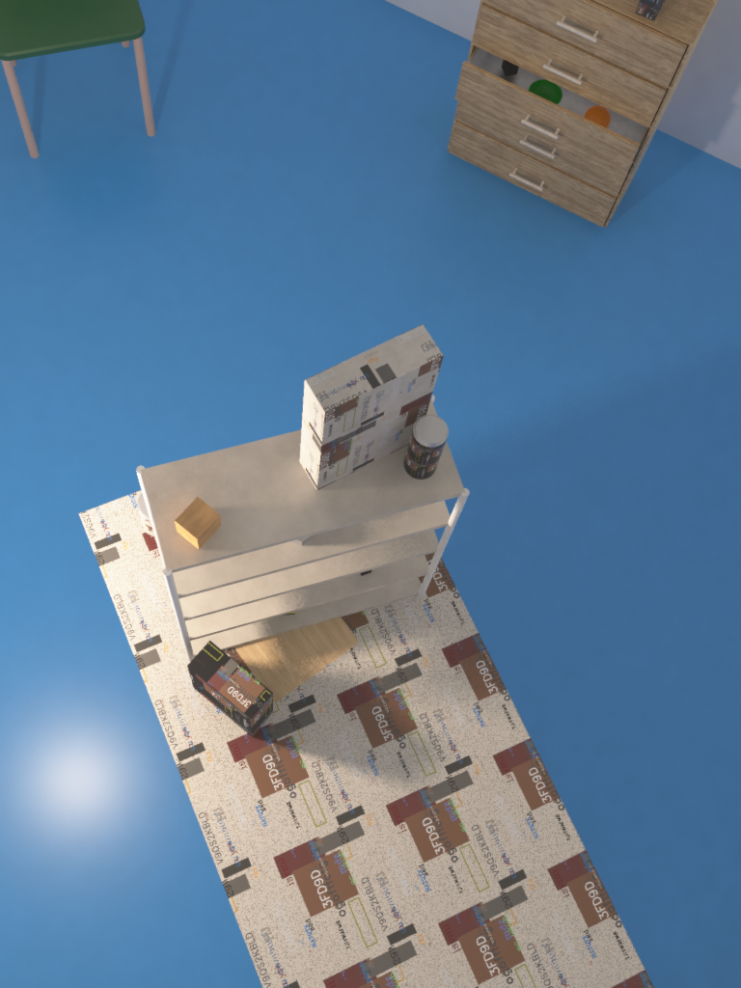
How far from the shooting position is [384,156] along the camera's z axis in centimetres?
373.8

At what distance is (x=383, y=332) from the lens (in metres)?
3.492

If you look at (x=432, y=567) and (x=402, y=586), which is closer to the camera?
(x=432, y=567)

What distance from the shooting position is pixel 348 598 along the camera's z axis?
7.434ft

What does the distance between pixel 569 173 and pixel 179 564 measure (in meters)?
2.361

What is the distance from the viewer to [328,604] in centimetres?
225.8

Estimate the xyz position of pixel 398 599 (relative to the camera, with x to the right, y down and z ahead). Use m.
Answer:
(0.058, 0.214, 2.279)

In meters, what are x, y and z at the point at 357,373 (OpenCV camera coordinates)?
(-0.018, -0.162, 1.520)

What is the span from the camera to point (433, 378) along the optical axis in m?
1.598

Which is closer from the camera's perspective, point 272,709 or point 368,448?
point 368,448

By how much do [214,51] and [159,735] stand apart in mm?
2313

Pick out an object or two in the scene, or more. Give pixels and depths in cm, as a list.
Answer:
- can (425, 447): 165.6 cm
- box (367, 405): 155.3 cm

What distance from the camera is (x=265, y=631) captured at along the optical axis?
7.307 ft

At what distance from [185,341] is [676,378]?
5.002 ft

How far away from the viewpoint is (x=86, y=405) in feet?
10.886

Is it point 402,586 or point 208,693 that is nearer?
point 208,693

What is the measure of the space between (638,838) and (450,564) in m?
0.893

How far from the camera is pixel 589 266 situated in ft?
11.958
